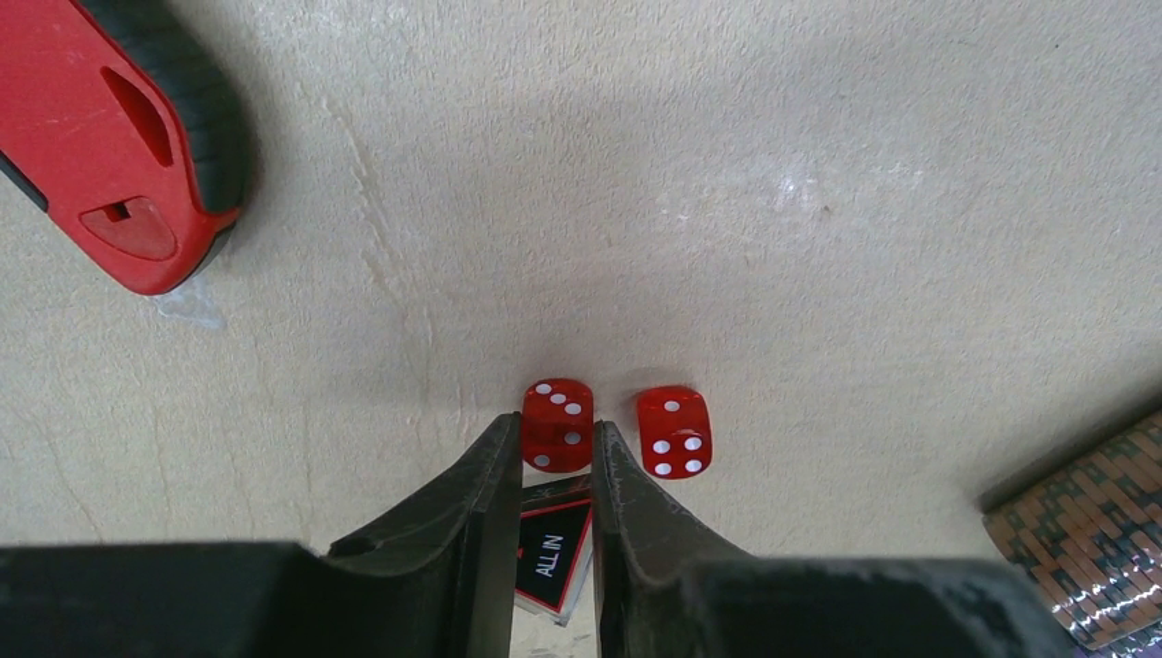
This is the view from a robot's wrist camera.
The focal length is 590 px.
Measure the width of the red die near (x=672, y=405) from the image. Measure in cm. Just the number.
1.8

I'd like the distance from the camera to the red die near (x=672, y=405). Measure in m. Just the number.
0.152

